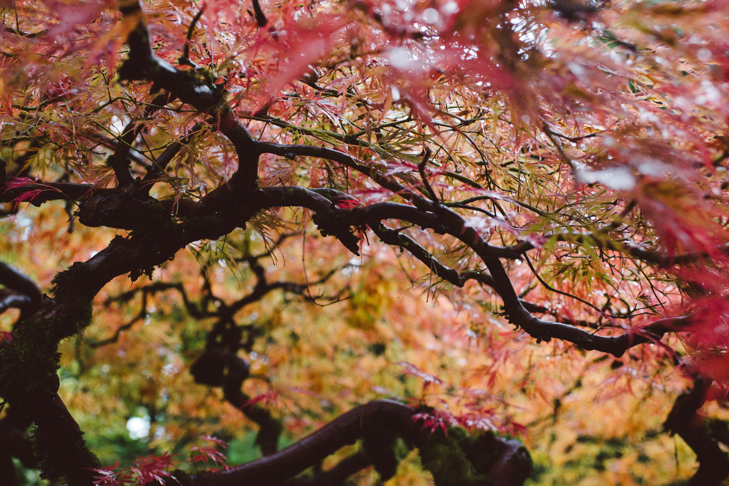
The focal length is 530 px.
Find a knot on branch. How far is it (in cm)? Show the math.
Pixel: (339, 230)
Opposite edges: (314, 213), (359, 243)
Size in the image = sqrt((359 - 314)^2 + (243 - 213)^2) = 54 px
True size: about 6.7 cm
Distance from the camera = focal length * true size / size in the image = 530 * 6.7 / 54 = 65.8 cm
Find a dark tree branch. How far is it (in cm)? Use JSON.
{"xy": [297, 462], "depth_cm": 94.4}
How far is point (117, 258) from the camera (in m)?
0.700
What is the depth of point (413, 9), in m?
0.504
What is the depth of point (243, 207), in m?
0.689
